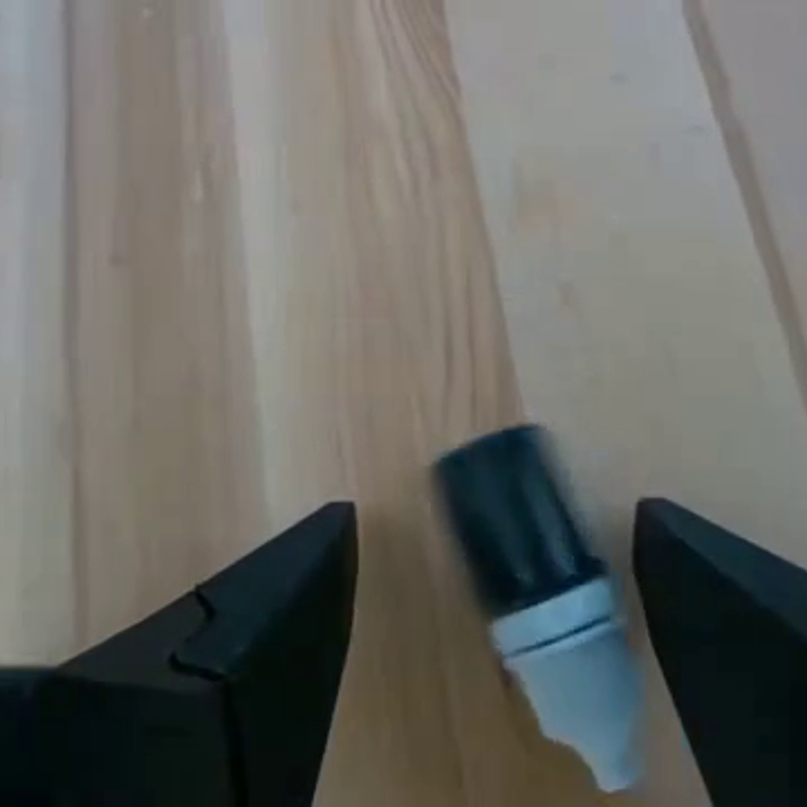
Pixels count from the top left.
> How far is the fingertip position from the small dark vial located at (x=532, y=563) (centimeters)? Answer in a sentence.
Measured from the fingertips, the small dark vial located at (x=532, y=563) is 1.4 cm away.
